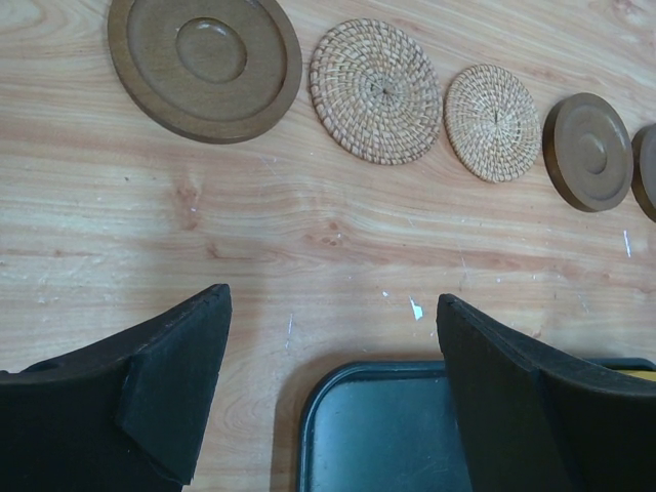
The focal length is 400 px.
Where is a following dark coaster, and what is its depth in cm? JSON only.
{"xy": [586, 142], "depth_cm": 36.2}
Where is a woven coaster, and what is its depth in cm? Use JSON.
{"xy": [374, 86], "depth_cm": 28.0}
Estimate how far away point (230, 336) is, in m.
0.230
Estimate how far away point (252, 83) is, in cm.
24.2
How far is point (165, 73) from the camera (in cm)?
22.3
